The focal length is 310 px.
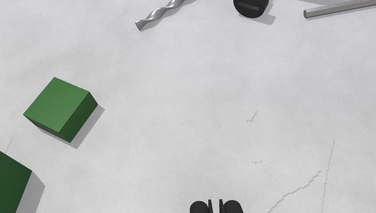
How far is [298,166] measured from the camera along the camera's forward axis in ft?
0.539

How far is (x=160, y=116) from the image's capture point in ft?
0.621

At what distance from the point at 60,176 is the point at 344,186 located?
5.96 inches

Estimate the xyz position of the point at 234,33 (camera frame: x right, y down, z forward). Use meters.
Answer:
(0.033, -0.051, 0.216)

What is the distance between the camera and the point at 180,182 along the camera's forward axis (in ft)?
0.548

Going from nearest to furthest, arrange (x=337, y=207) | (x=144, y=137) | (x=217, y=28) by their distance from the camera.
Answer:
(x=337, y=207) → (x=144, y=137) → (x=217, y=28)

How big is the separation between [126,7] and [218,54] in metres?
0.086

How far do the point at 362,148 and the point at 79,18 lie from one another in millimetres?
212

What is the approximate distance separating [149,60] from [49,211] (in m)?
0.109

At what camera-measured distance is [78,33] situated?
233 mm

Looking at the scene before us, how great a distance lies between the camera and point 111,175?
173 millimetres

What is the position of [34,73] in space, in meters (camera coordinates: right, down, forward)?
(-0.107, -0.023, 0.218)

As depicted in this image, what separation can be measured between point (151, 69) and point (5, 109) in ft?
0.324

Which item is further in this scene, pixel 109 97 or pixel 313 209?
pixel 109 97

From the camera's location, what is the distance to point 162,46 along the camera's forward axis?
0.217m

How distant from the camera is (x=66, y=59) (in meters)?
0.221

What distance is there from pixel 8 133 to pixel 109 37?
9.2 centimetres

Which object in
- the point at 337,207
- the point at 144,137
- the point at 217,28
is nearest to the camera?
the point at 337,207

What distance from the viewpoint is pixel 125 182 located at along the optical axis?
0.559 ft

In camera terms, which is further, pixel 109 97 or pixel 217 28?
pixel 217 28

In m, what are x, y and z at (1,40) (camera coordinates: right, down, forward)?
(-0.142, -0.051, 0.239)

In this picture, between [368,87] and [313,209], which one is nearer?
[313,209]

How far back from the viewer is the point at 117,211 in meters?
0.163
